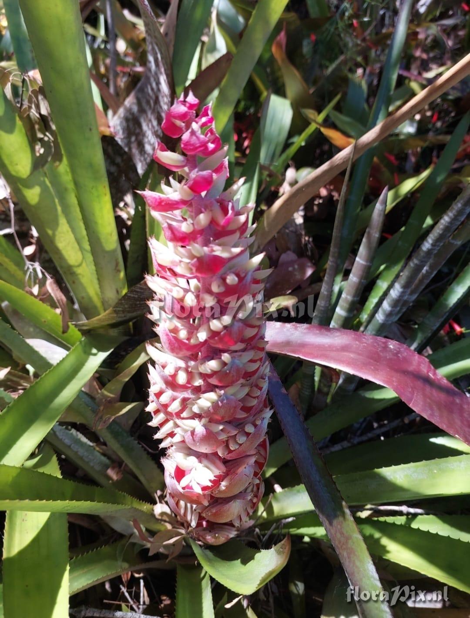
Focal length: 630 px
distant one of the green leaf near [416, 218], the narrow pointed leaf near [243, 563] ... the green leaf
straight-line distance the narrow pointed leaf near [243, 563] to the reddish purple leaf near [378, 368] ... 17.5 centimeters
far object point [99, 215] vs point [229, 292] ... point [99, 215]
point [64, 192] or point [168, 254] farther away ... point [64, 192]
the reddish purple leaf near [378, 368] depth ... 34.2 centimeters
